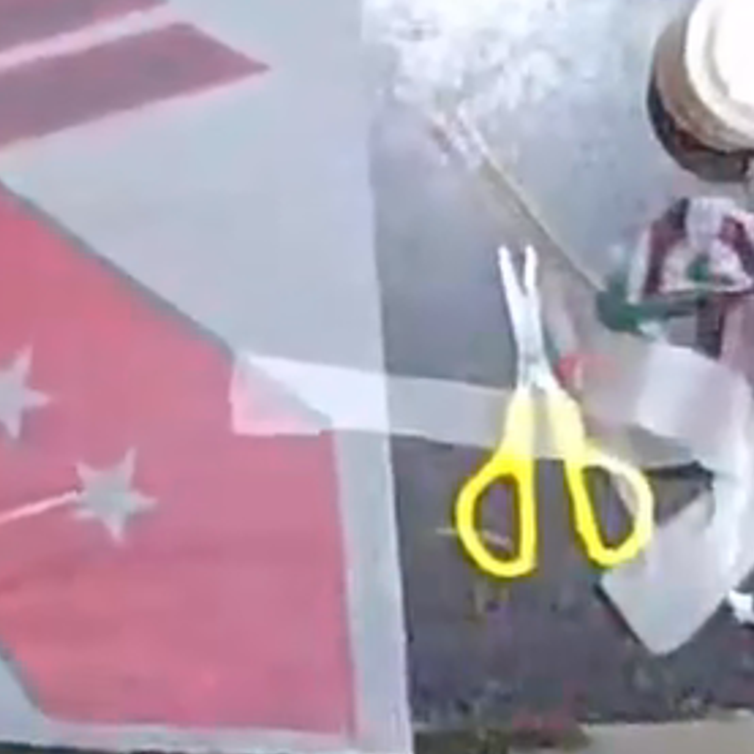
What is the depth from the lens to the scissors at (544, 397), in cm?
64.9
